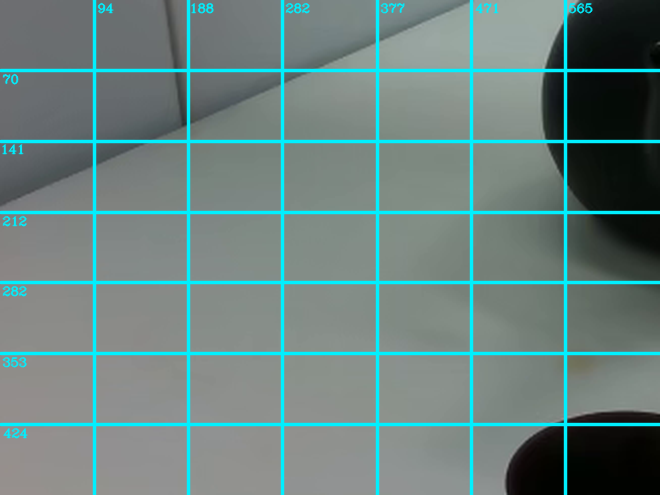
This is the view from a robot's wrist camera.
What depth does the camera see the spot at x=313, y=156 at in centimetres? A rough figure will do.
52 centimetres

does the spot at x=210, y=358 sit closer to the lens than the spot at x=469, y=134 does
yes

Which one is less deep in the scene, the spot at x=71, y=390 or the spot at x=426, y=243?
the spot at x=71, y=390

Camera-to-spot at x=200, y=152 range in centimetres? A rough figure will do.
54 centimetres

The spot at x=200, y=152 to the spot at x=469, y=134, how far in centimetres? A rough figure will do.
12 centimetres

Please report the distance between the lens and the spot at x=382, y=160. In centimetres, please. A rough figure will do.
51 centimetres

